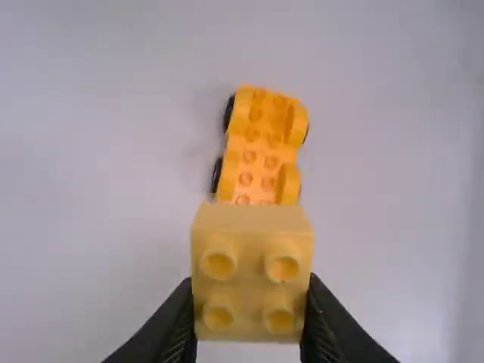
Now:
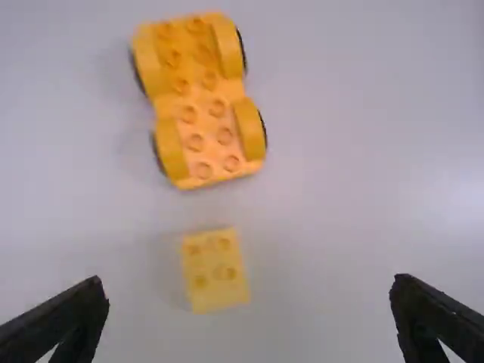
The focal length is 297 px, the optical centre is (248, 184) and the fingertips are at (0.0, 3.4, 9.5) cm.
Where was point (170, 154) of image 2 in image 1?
[227, 179]
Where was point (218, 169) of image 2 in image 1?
[253, 205]
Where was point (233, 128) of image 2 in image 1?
[276, 181]
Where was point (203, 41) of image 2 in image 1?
[281, 113]
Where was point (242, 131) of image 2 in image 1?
[284, 187]
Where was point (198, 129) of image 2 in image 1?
[252, 170]
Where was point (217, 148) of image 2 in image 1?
[259, 190]
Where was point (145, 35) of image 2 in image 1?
[247, 92]
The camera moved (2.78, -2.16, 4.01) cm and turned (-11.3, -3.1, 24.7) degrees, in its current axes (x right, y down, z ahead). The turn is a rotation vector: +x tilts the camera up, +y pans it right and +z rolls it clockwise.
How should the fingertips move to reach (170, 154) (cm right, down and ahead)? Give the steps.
Match in image 1: (227, 179)
Lens distortion: small
Corrected for the turn = (227, 179) rotated by (11.3, 3.1, -24.7) degrees = (230, 127)
Shift in x = 230 − 170 = 60 px
Pixels from centre = 230 − 248 = -18 px
Depth = (focal length × move right − pixels from centre × move ahead) ÷ shift = (297 × 2.78 − (-18) × 4.01) ÷ 60 = (825.66 − (-72.18)) ÷ 60 = 897.84 ÷ 60 = 15.0 cm
Right of the camera = (x − centre x) × depth ÷ focal length = (170 − 248) × 15.0 ÷ 297 = -3.9 cm
Down from the camera = (y − centre y) × depth ÷ focal length = (154 − 184) × 15.0 ÷ 297 = -1.5 cm
Offset = (right, down, depth) − fingertips = (-3.9, -1.5, 15.0) − (0.0, 3.4, 9.5) = (-3.9, -4.9, 5.5) cm
If I closed now, would that point be between the fingertips? no
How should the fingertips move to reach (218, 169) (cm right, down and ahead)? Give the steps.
Match in image 1: (253, 205)
Lens distortion: small
Corrected for the turn = (253, 205) rotated by (11.3, 3.1, -24.7) degrees = (265, 140)
Shift in x = 265 − 218 = 47 px
Pixels from centre = 265 − 248 = 17 px
Depth = (focal length × move right − pixels from centre × move ahead) ÷ shift = (297 × 2.78 − 17 × 4.01) ÷ 47 = (825.66 − 68.17) ÷ 47 = 757.49 ÷ 47 = 16.1 cm
Right of the camera = (x − centre x) × depth ÷ focal length = (218 − 248) × 16.1 ÷ 297 = -1.6 cm
Down from the camera = (y − centre y) × depth ÷ focal length = (169 − 184) × 16.1 ÷ 297 = -0.8 cm
Offset = (right, down, depth) − fingertips = (-1.6, -0.8, 16.1) − (0.0, 3.4, 9.5) = (-1.6, -4.2, 6.6) cm
If I closed now, would that point be between the fingertips? no
